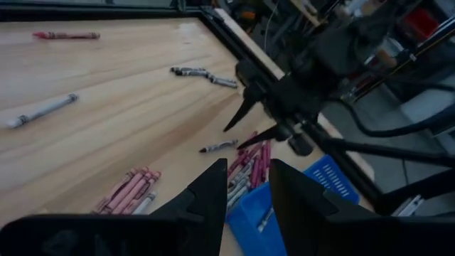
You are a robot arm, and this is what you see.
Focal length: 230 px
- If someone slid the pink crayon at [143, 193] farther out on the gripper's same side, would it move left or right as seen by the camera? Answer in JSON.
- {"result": "left"}
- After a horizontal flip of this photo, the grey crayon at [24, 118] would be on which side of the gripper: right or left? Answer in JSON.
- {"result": "right"}
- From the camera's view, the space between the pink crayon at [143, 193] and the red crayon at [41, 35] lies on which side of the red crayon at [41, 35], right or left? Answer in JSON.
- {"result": "right"}
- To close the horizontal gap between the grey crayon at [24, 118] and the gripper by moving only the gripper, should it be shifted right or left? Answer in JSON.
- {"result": "left"}
